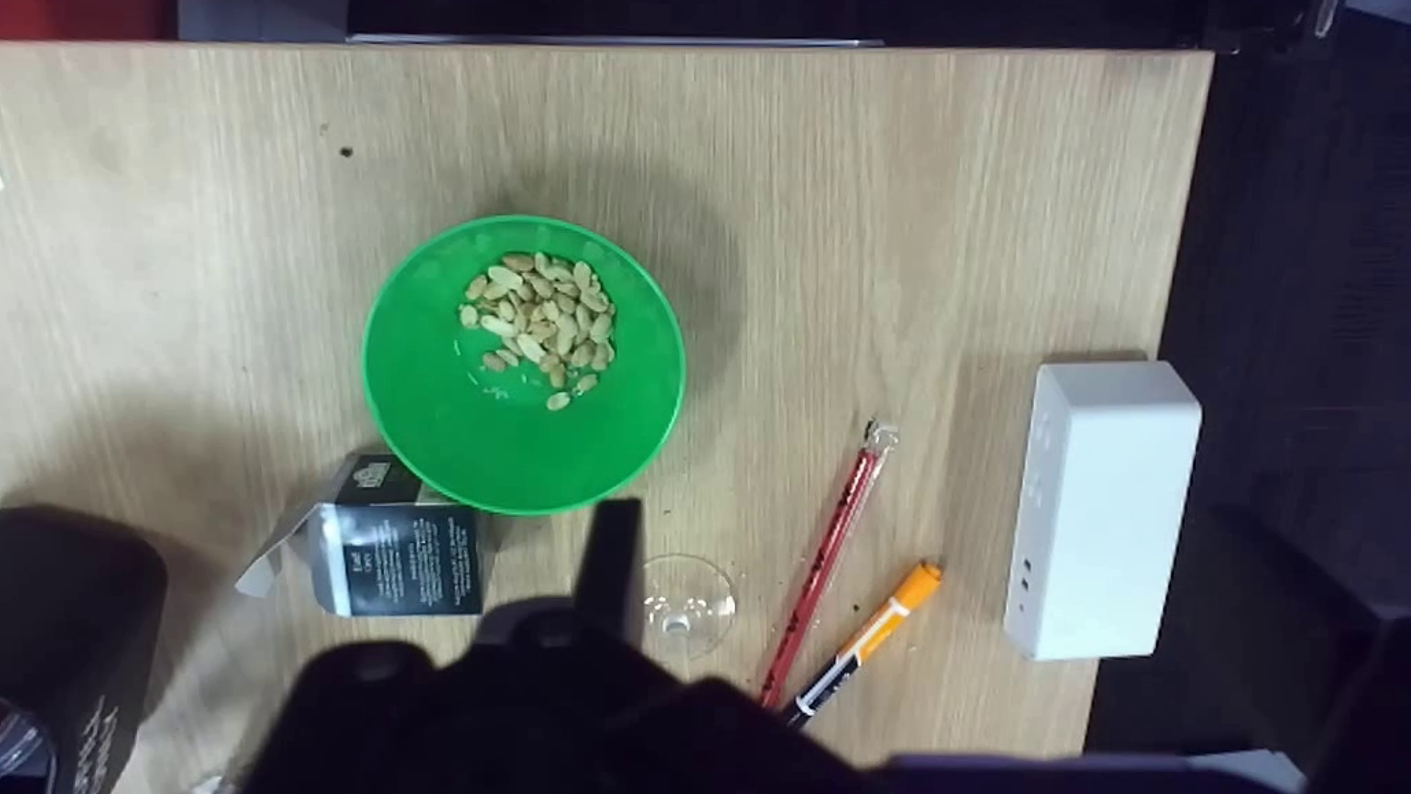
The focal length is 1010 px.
Along whichever side is longest, how long is the white power strip?
A: 18.2 centimeters
B: 12.0 centimeters

A

How wide is the white power strip where the fingers would close on it?
A: 6.2 centimeters
B: 13.4 centimeters
C: 4.3 centimeters
D: 9.1 centimeters

D

Could you work out the distance between the green bowl at pixel (x=520, y=460) and the white power strip at pixel (x=1116, y=407)?
A: 14.9 centimeters
B: 33.0 centimeters
C: 22.2 centimeters

B

